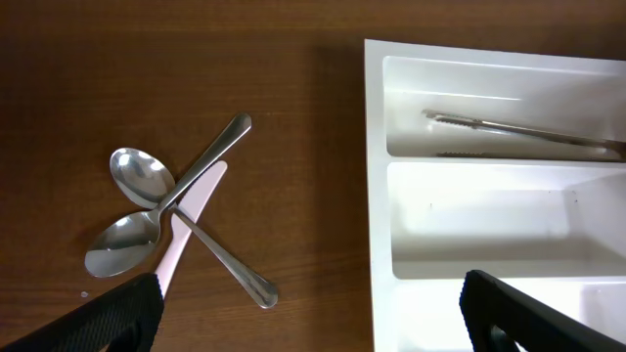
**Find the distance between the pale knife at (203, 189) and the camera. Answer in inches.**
11.6 inches from the camera.

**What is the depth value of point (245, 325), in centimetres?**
Somewhere near 27.6 centimetres.

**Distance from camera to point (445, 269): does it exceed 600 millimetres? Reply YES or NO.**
NO

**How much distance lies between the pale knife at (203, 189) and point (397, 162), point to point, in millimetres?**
It's about 177 millimetres.

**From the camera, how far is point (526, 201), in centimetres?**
33.1 centimetres, roughly.

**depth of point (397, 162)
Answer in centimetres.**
Approximately 27.1 centimetres.

